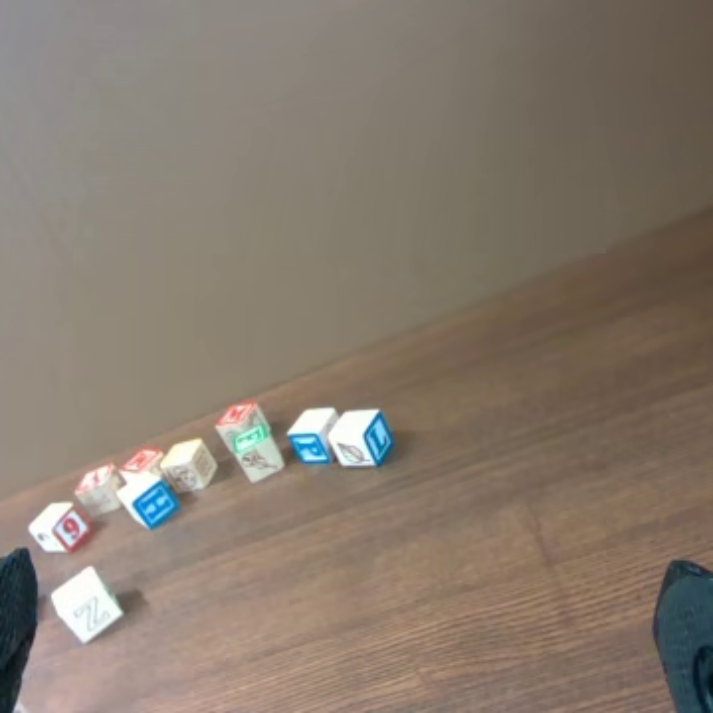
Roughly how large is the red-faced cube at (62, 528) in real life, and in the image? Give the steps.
Physical span ≈ 4.1 cm
Opposite edges: (44, 510), (79, 545)
Apparent span = √((79 − 44)² + (545 − 510)²) = 49 px
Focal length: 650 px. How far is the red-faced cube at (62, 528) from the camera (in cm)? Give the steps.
Depth = focal length × physical span ÷ apparent span = 650 × 4.1 ÷ 49 = 54.4 cm
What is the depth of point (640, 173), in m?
0.592
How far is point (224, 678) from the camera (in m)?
0.344
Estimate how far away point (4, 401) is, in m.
0.641
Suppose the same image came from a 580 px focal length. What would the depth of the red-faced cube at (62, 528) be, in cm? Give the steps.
Depth = focal length × physical span ÷ apparent span = 580 × 4.1 ÷ 49 = 48.5 cm
